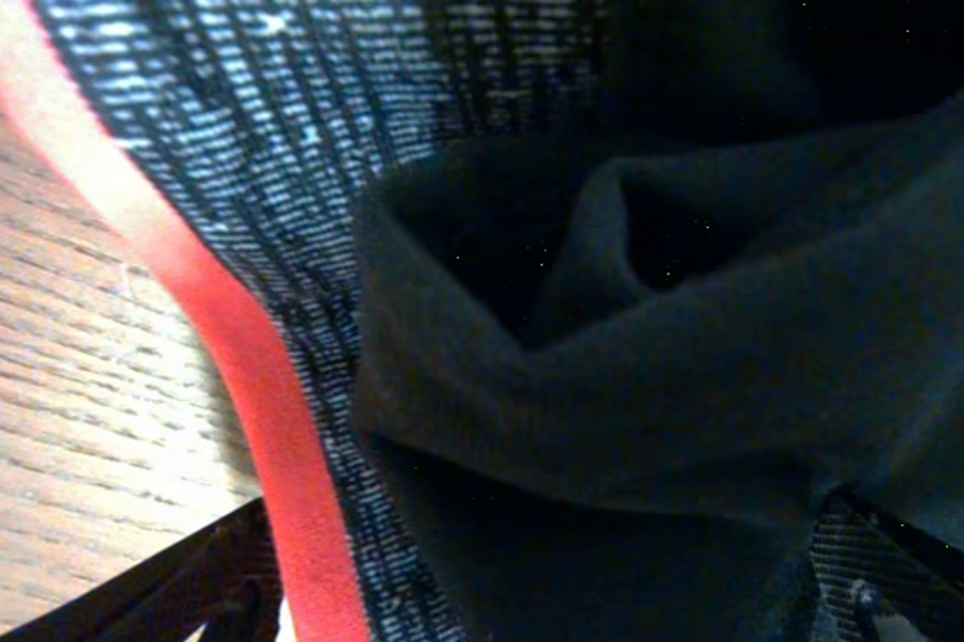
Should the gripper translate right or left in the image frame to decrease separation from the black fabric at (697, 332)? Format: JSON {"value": "right"}
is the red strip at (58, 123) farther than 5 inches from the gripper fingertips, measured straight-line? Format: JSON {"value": false}
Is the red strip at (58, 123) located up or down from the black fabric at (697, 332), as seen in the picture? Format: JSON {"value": "up"}
